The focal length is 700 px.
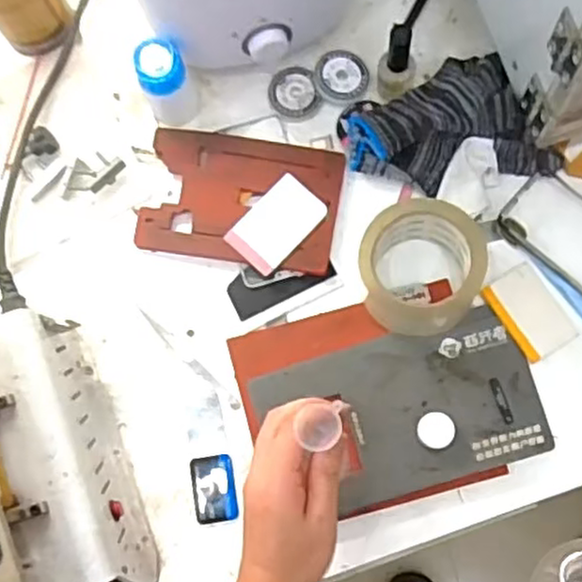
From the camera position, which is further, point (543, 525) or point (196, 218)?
point (543, 525)

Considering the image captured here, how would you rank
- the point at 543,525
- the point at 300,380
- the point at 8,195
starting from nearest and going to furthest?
the point at 300,380
the point at 8,195
the point at 543,525

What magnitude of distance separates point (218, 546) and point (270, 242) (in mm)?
256

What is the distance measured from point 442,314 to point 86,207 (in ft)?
1.033

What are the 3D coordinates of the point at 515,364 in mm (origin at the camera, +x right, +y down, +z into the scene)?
(186, 61, 565)

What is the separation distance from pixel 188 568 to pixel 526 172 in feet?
1.424

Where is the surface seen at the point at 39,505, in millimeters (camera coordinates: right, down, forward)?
(-176, 151, 484)

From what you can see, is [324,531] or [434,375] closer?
[324,531]

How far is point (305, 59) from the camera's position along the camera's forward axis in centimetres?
64.5

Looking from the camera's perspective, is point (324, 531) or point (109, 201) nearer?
point (324, 531)

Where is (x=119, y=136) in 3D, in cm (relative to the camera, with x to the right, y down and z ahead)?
(-14.8, -13.2, 64.1)

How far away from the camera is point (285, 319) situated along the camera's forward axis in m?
0.593

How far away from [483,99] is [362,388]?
259 millimetres

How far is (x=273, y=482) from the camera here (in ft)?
1.411

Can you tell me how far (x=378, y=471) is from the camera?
1.788 feet

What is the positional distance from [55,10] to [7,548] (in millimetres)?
449

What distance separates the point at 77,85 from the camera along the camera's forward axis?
0.648m

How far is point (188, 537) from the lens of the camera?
0.552 meters

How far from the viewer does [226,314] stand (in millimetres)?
597

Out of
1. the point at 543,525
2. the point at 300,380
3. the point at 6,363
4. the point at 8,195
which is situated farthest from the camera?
the point at 543,525

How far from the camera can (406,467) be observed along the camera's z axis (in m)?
0.542

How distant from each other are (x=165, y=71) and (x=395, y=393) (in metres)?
0.318

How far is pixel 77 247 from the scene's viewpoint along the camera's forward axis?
0.613 metres
